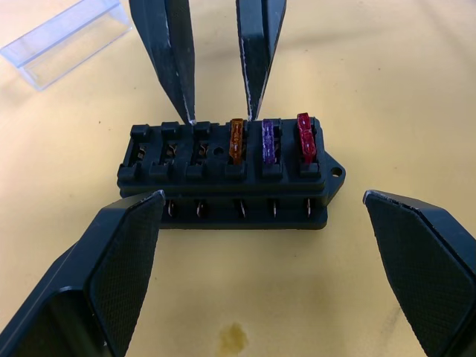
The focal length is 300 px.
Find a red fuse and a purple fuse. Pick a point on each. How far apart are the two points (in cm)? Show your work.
Red fuse: pixel (306, 135), depth ≈ 11.7 cm
Purple fuse: pixel (266, 126), depth ≈ 12.4 cm
Offset across the image ≈ 1.6 cm
Depth offset = 12.4 − 11.7 = 0.7 cm
Total distance = √(offset across the image² + depth offset²) = √(1.6² + 0.7²) = 1.7 cm
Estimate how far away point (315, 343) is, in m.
0.11
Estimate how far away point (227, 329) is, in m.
0.12
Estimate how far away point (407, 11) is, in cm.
20.2
